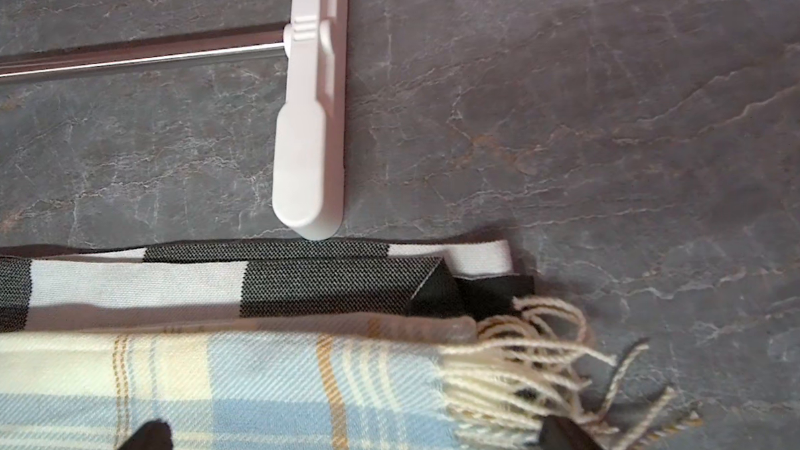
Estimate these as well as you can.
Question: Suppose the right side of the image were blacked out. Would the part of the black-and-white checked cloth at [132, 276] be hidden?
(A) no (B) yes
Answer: A

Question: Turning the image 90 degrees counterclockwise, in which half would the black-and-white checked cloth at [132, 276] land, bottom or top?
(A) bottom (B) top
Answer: A

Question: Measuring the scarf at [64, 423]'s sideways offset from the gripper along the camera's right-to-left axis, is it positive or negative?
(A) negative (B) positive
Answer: B

